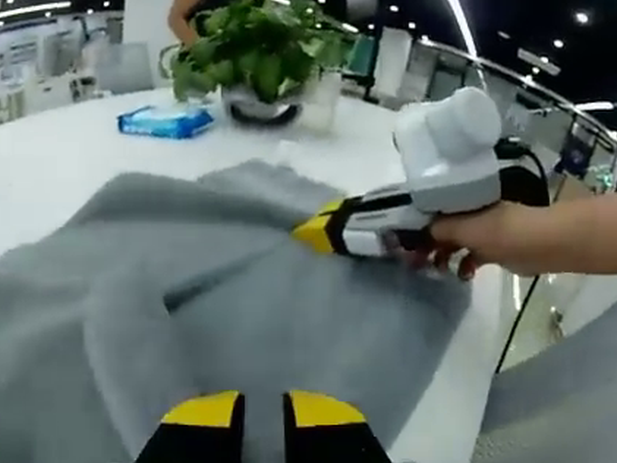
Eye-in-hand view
[request] How do point column 204, row 132 and point column 214, row 359 compare, which is closer to the camera?
A) point column 204, row 132
B) point column 214, row 359
[reply] B) point column 214, row 359
[request] Can you tell how far point column 321, row 59 is from the camera?
A) 155.9 centimetres
B) 93.3 centimetres
C) 260.5 centimetres
D) 55.8 centimetres
[reply] D) 55.8 centimetres
[request] Looking at this photo, what's the depth of point column 15, row 156?
A) 11.0 centimetres
B) 24.1 centimetres
C) 35.8 centimetres
D) 16.3 centimetres
[reply] C) 35.8 centimetres
